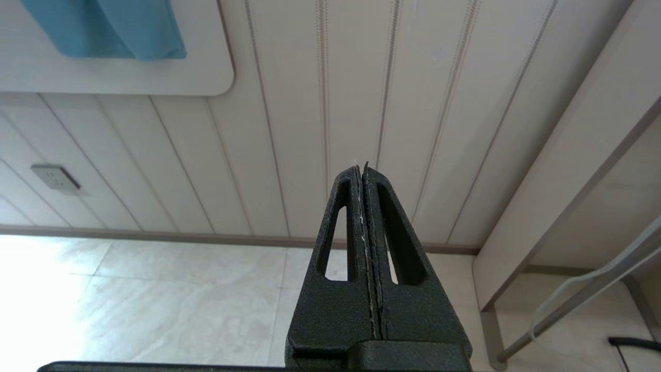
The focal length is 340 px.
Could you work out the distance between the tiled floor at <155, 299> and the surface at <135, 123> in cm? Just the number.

58.6

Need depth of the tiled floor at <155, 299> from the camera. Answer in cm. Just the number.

100.9

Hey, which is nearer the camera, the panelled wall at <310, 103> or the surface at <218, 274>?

panelled wall at <310, 103>

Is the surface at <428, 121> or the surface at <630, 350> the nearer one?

surface at <428, 121>

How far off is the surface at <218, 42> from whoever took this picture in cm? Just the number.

51.1

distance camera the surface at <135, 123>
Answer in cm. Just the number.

68.0

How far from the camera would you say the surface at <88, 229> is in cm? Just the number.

110.7

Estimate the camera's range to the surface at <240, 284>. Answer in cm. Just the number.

102.1

